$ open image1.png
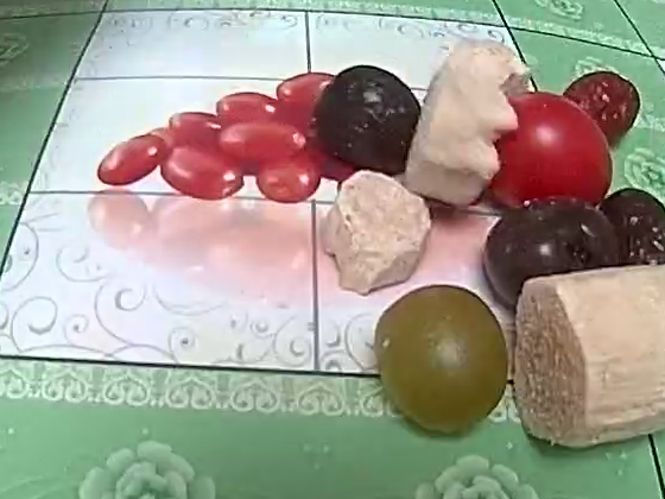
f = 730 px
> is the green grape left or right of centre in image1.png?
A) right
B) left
A) right
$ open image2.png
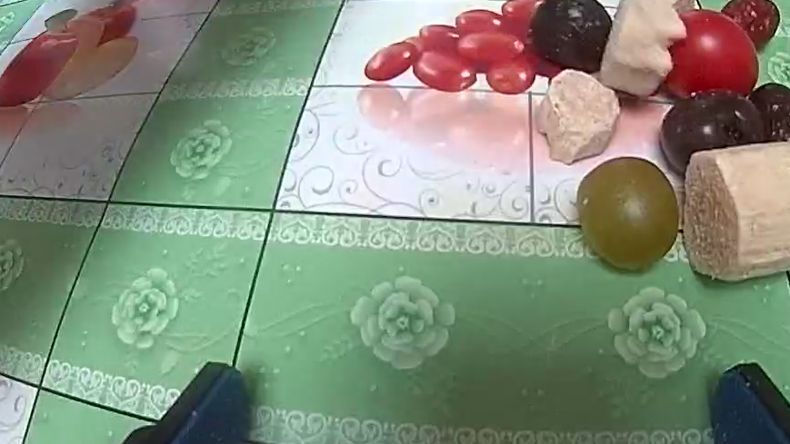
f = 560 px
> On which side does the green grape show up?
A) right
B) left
A) right
